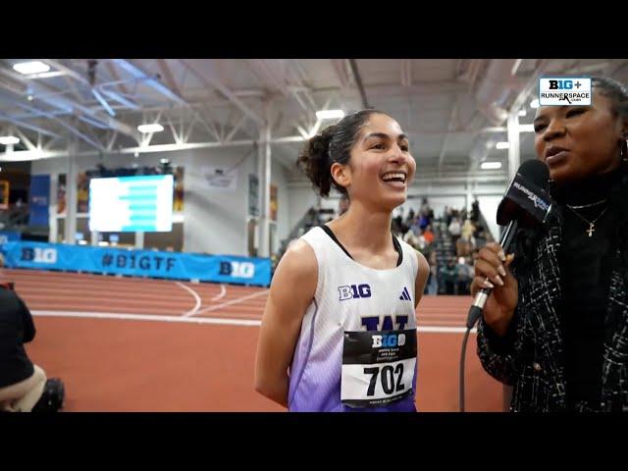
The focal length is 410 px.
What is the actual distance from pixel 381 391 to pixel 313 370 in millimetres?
225

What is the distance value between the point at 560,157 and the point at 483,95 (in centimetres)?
942

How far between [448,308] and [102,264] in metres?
10.7

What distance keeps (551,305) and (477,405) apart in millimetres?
2652

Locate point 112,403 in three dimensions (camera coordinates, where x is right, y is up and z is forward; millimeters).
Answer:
(-1745, -1457, 3508)

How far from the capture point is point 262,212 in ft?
49.0

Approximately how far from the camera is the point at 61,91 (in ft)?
39.9

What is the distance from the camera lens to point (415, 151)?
1939cm

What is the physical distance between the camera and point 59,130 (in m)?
15.5

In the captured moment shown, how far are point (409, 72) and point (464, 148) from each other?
30.3ft

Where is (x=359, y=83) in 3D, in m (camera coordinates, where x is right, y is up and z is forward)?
(1.26, 4.19, 11.21)

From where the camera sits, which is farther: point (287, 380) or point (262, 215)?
point (262, 215)

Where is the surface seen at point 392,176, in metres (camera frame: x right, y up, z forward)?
(0.26, 0.20, 1.34)

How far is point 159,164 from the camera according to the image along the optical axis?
669 inches

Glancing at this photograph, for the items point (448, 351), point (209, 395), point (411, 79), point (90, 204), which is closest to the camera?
point (209, 395)

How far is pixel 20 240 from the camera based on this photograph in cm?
1358

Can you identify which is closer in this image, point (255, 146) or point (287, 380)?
point (287, 380)

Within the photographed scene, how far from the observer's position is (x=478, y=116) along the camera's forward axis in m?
14.1

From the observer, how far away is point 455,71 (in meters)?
11.8

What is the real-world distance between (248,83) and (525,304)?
44.9 feet

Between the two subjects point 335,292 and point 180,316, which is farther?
point 180,316

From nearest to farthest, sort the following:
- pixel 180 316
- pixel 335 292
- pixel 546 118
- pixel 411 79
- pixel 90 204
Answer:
pixel 546 118, pixel 335 292, pixel 180 316, pixel 411 79, pixel 90 204

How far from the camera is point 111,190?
13211 mm
